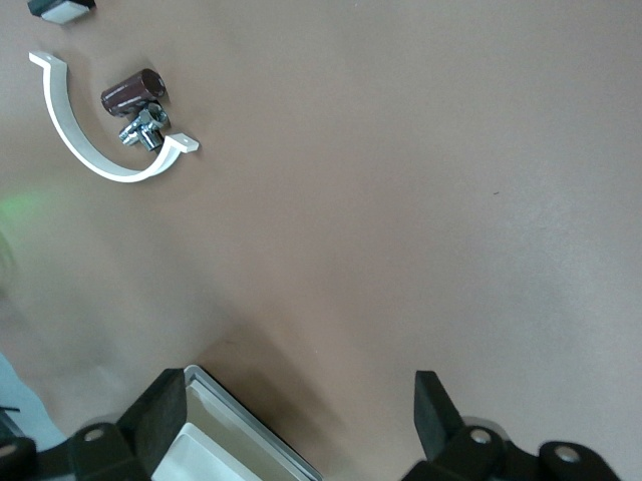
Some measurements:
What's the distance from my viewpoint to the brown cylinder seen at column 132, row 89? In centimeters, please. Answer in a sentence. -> That's 38.2 cm.
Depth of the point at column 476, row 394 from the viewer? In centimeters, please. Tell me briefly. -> Close to 45.8 cm.
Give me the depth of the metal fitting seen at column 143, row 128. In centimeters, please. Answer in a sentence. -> I'd say 40.9 cm.
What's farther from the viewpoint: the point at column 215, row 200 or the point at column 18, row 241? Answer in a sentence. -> The point at column 18, row 241 lies farther out.
